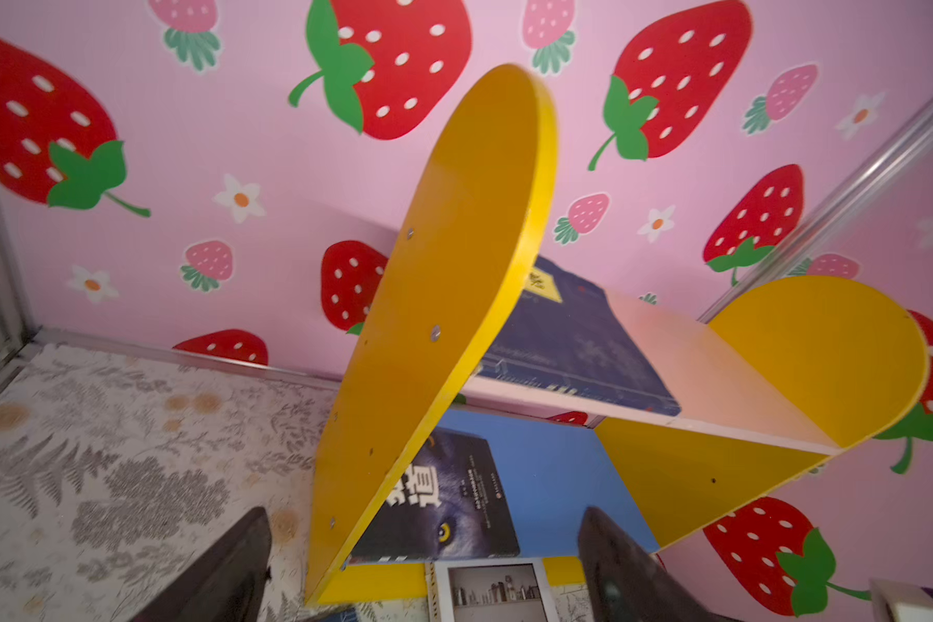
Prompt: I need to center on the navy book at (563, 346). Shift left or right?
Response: Right

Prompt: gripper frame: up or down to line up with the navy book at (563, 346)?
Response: Down

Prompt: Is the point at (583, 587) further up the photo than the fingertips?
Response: No

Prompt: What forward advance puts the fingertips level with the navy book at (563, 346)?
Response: 15.3 cm

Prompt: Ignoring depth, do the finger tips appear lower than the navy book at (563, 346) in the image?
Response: Yes

